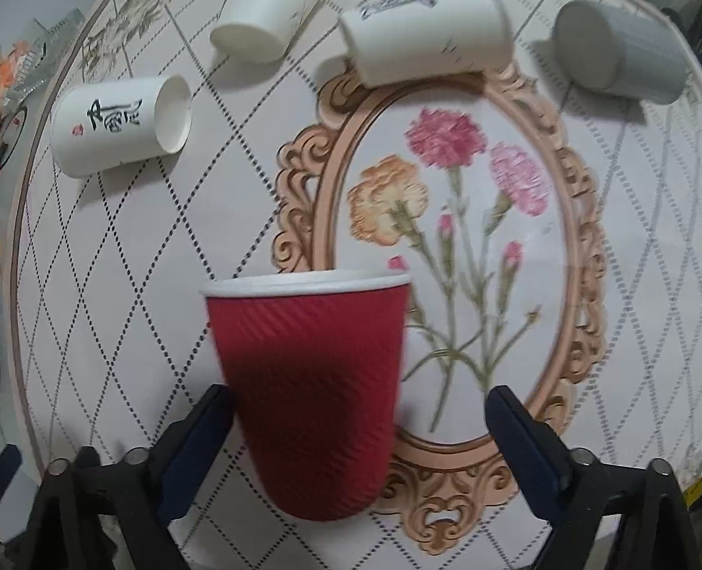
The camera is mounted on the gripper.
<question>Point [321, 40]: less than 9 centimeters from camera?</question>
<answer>no</answer>
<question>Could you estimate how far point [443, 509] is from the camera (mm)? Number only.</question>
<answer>168</answer>
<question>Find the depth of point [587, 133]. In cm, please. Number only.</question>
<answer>17.2</answer>
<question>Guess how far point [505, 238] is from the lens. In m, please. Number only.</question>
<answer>0.173</answer>
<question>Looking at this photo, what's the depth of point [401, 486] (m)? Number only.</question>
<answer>0.170</answer>
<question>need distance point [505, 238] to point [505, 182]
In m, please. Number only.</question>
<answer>0.036</answer>
